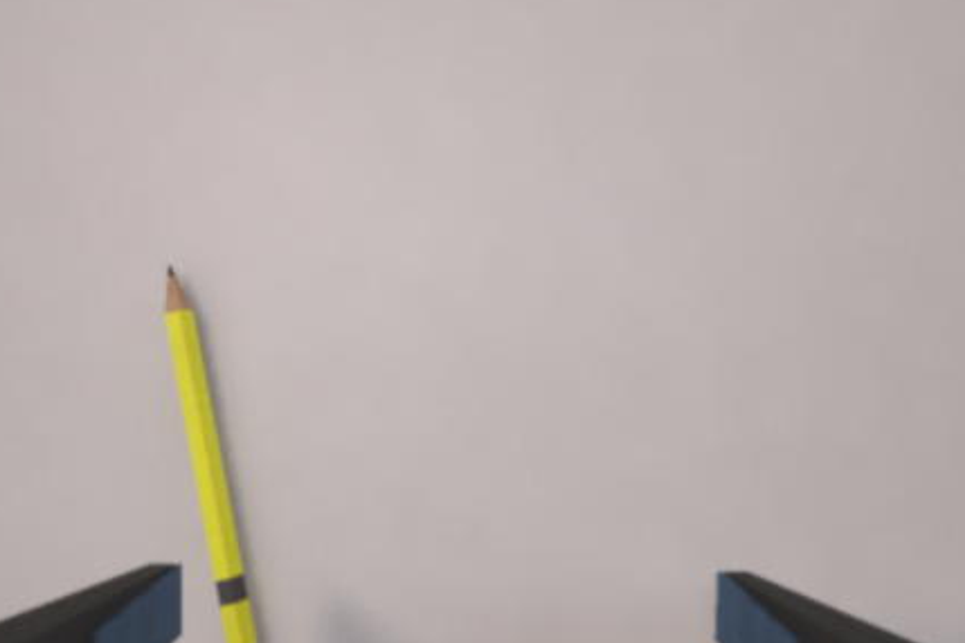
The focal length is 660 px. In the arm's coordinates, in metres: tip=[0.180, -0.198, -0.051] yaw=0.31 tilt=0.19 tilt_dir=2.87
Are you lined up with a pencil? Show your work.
Pencil: pixel (214, 495)
Going straight down, the gripper lands at: (473, 562)
Offset right in the picture: about -0.061 m
Offset up in the picture: about 0.014 m
Picture right, in the arm's axes = (cos(yaw), sin(yaw)) = (cos(0.31), sin(0.31)) = (0.952, 0.305)
Picture up, in the arm's axes = (-sin(yaw), cos(yaw)) = (-0.305, 0.952)
Move = offset right * picture right + offset up * picture up = -0.061 * (0.952, 0.305) + 0.014 * (-0.305, 0.952) = (-0.062, -0.005) m
New position = tip + move = (0.180, -0.198) + (-0.062, -0.005) = (0.118, -0.203) m
Distance to move = sqrt((-0.062)^2 + (-0.005)^2) = 0.062 m
Lined up (within 0.02 m)? 0.062 >= 0.02, so no
